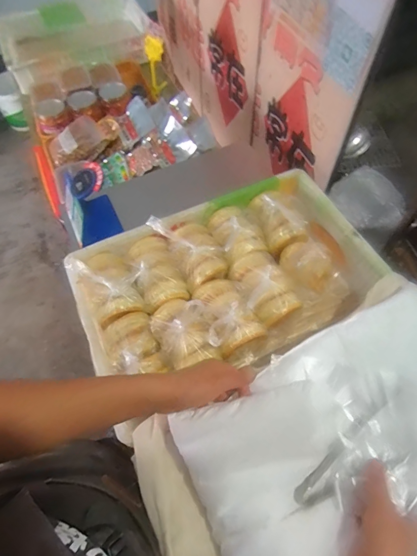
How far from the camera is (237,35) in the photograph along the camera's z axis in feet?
4.09

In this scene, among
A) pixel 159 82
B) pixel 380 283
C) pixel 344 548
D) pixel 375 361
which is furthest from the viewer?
pixel 159 82

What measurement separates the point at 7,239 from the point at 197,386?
6.478 feet

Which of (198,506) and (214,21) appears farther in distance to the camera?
(214,21)

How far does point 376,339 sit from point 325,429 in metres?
0.18

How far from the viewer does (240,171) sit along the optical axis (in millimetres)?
1237

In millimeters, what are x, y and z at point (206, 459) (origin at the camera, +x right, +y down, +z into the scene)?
(-2, 237, 464)

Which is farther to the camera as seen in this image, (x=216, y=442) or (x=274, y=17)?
(x=274, y=17)

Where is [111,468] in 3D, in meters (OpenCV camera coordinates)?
(-0.158, 0.311, 0.580)

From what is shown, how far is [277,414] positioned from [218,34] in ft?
4.74

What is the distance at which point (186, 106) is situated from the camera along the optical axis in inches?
47.03

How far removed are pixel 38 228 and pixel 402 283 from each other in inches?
77.30

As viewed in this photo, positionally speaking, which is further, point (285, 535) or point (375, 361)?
point (375, 361)

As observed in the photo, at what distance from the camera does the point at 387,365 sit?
0.57 metres

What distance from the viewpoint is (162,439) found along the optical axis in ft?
1.76

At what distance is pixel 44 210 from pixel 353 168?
172.6 centimetres

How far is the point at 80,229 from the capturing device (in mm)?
912

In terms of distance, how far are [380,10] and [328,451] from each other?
78.6 centimetres

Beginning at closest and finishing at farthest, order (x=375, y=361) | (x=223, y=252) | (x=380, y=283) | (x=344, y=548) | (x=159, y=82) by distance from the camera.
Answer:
(x=344, y=548)
(x=375, y=361)
(x=380, y=283)
(x=223, y=252)
(x=159, y=82)

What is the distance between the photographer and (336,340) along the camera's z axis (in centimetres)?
58.1

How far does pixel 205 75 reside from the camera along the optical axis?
165.2cm

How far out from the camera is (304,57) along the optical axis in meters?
0.94

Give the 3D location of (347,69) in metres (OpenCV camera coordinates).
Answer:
(0.316, -0.472, 0.806)
